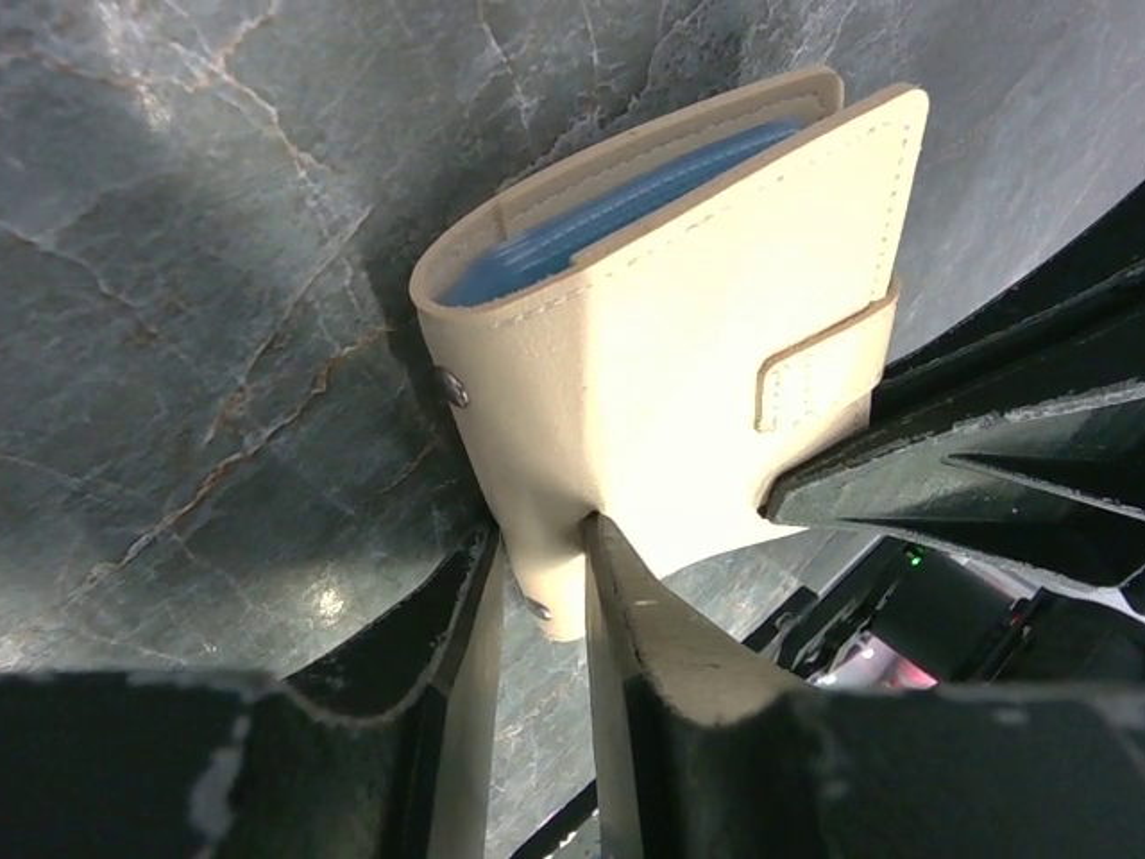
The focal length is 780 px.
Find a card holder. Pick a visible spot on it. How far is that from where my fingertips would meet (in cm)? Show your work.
Where the fingertips would meet: at (542, 529), depth ≈ 14.9 cm
Card holder: at (653, 299), depth ≈ 10.8 cm
Ahead = object depth − fingertip depth = 10.8 − 14.9 = -4.1 cm
Right of the fingertips ≈ 1.6 cm
Down from the fingertips ≈ -3.7 cm
Distance = √(ahead² + right² + down²) = √((-4.1)² + 1.6² + (-3.7)²) = 5.7 cm
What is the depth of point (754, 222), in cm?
10.8
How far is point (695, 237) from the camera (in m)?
0.104
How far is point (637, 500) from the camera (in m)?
0.143
